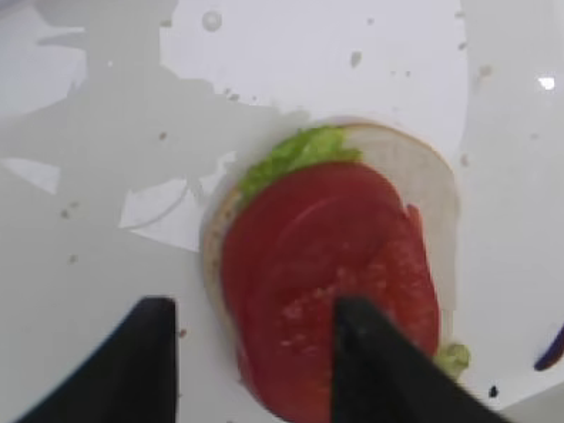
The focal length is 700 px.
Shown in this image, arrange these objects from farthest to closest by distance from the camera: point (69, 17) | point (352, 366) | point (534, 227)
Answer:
point (534, 227)
point (69, 17)
point (352, 366)

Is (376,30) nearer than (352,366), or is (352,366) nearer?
(352,366)

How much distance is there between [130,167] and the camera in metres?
0.215

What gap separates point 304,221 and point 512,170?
88 mm

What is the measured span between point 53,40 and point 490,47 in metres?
0.138

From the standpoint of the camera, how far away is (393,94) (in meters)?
0.227

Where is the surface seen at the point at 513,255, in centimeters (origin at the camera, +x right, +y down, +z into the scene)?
(8.2, 1.6, 25.4)

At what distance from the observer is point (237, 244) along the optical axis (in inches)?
8.17

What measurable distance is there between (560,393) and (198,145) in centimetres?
16.8

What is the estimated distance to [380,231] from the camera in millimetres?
207

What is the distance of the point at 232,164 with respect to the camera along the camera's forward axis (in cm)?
22.2

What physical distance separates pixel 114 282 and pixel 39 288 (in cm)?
2.4

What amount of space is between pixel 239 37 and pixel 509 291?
13.3cm

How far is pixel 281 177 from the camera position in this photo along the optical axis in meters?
0.206

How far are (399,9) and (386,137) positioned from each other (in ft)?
0.135

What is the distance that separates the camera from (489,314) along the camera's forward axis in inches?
10.18

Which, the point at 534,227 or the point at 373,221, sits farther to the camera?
the point at 534,227

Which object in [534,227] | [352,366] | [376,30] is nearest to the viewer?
[352,366]

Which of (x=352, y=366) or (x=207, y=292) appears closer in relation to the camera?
(x=352, y=366)

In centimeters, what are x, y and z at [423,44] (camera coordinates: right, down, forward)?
(4.5, -5.3, 22.4)

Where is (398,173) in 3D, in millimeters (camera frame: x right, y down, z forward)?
(36, -12, 219)

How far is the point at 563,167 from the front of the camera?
0.248 m

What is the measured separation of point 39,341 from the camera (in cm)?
22.5
